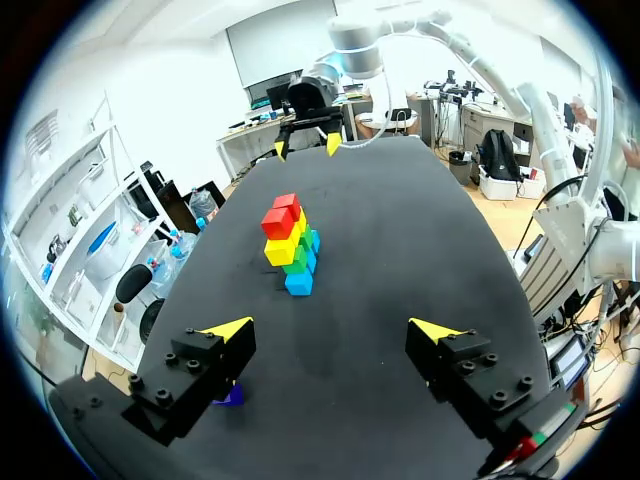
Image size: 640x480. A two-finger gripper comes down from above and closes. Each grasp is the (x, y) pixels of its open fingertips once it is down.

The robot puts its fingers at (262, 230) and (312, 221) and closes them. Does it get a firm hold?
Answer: Yes

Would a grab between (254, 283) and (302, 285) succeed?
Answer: No

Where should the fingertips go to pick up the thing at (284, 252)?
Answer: [[259, 242], [307, 208]]

